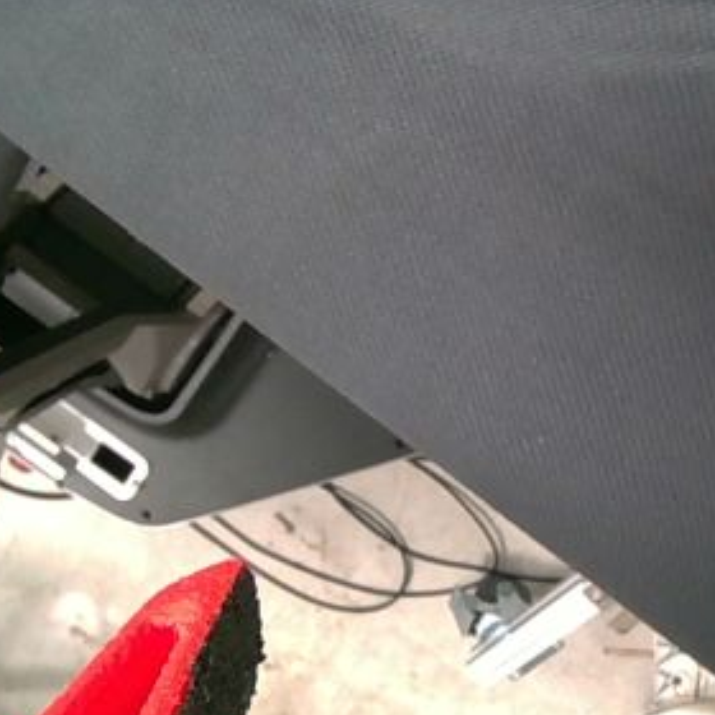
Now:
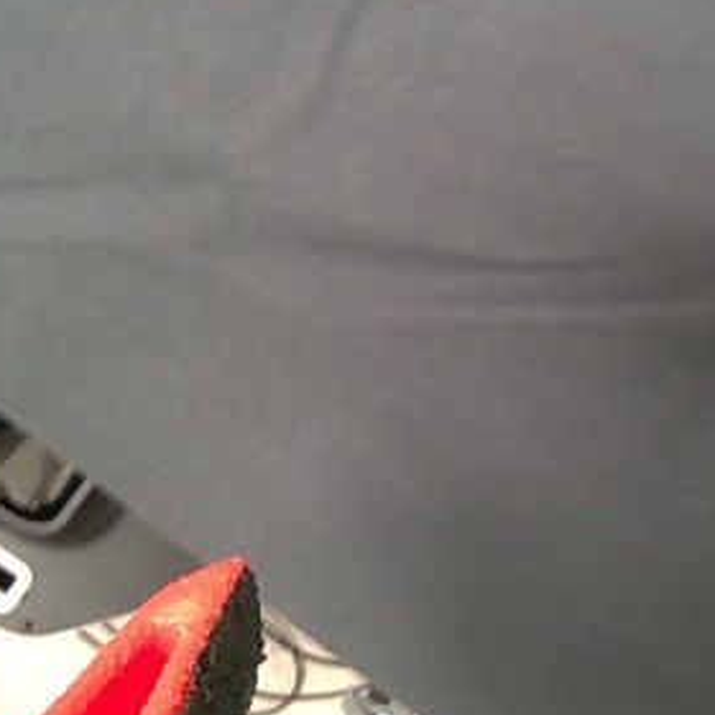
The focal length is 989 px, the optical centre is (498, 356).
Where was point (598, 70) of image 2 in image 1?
out of view
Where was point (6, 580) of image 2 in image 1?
[124, 470]
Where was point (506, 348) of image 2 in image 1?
out of view
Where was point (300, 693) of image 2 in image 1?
[407, 590]
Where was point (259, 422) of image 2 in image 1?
[424, 218]
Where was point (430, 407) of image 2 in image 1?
[645, 194]
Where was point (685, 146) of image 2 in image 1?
out of view
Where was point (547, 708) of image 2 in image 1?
out of view
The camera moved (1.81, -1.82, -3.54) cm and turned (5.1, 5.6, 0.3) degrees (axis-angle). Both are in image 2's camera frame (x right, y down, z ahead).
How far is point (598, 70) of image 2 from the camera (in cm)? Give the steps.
In image 1: out of view, so can't triangulate
Depth by eye ~ 14.6 cm
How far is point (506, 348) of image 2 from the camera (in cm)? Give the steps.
In image 1: out of view, so can't triangulate
Depth by eye ~ 16.2 cm
